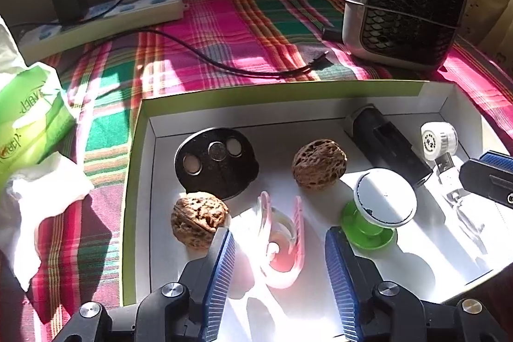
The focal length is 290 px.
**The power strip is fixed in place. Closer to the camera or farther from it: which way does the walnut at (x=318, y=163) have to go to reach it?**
farther

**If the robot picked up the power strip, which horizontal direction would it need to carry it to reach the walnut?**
right

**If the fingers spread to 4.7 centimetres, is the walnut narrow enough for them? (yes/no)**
yes

